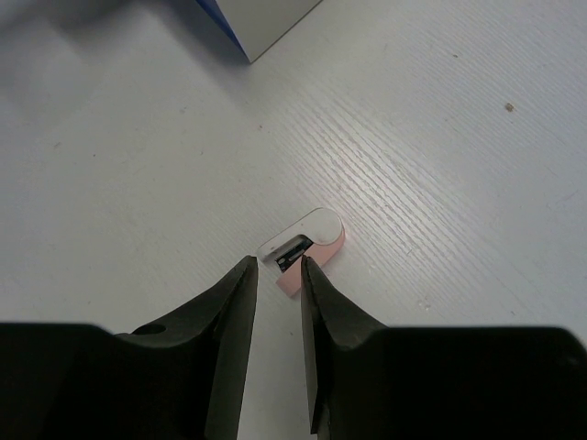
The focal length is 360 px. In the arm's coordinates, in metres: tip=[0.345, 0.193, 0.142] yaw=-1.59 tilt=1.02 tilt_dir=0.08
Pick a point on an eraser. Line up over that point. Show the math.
Eraser: pixel (307, 246)
Where the gripper would land: (312, 267)
Gap right in the picture ≈ -0.001 m
Gap up in the picture ≈ 0.015 m
Picture right, in the arm's axes = (cos(yaw), sin(yaw)) = (cos(-1.59), sin(-1.59)) = (-0.019, -1.000)
Picture up, in the arm's axes = (-sin(yaw), cos(yaw)) = (1.000, -0.019)
Move = gap right × picture right + gap up × picture up = -0.001 × (-0.019, -1.000) + 0.015 × (1.000, -0.019) = (0.015, 0.001) m
New position = tip + move = (0.345, 0.193) + (0.015, 0.001) = (0.360, 0.194) m
Length of the move = √(0.015² + 0.001²) = 0.015 m
Lined up to begin with (within 0.02 m)? 0.015 < 0.02, so yes
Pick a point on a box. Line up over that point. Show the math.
Box: pixel (267, 22)
Where the gripper would land: (312, 267)
Gap right in the picture ≈ -0.029 m
Gap up in the picture ≈ 0.176 m
Picture right, in the arm's axes = (cos(yaw), sin(yaw)) = (cos(-1.59), sin(-1.59)) = (-0.019, -1.000)
Picture up, in the arm's axes = (-sin(yaw), cos(yaw)) = (1.000, -0.019)
Move = gap right × picture right + gap up × picture up = -0.029 × (-0.019, -1.000) + 0.176 × (1.000, -0.019) = (0.177, 0.026) m
New position = tip + move = (0.345, 0.193) + (0.177, 0.026) = (0.522, 0.219) m
Length of the move = √(0.177² + 0.026²) = 0.179 m
Lined up to begin with (within 0.02 m)? 0.179 ≥ 0.02, so no
